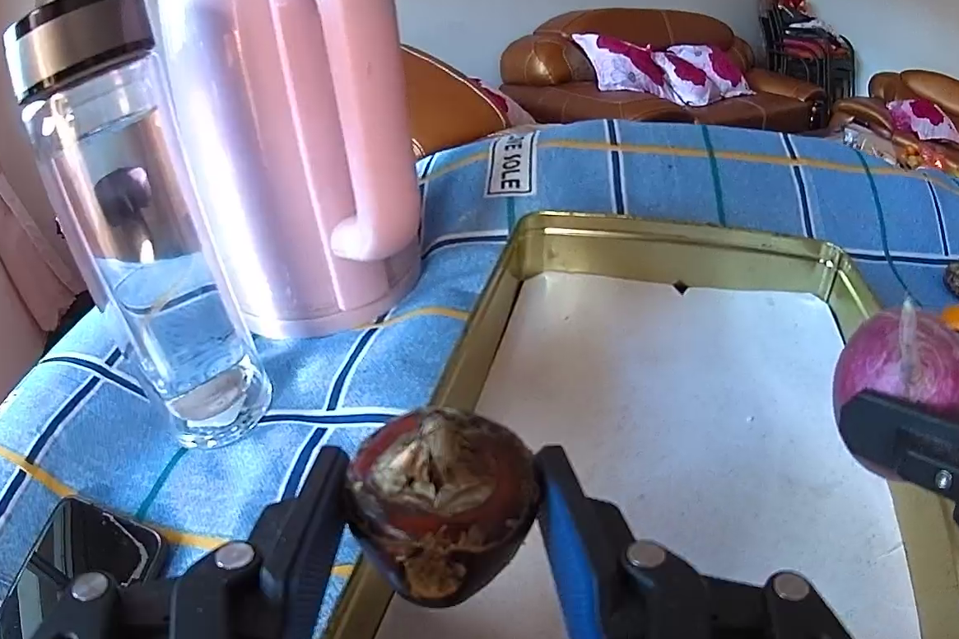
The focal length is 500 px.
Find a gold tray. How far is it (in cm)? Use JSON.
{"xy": [617, 247], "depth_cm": 27.5}
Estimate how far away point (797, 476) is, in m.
0.165
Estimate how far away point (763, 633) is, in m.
0.057
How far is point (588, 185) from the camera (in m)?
0.333
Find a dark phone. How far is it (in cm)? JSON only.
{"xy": [82, 537], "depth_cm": 17.4}
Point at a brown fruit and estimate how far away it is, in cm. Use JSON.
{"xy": [444, 492], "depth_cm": 9.6}
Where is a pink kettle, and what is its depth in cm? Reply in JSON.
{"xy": [279, 27], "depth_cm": 18.9}
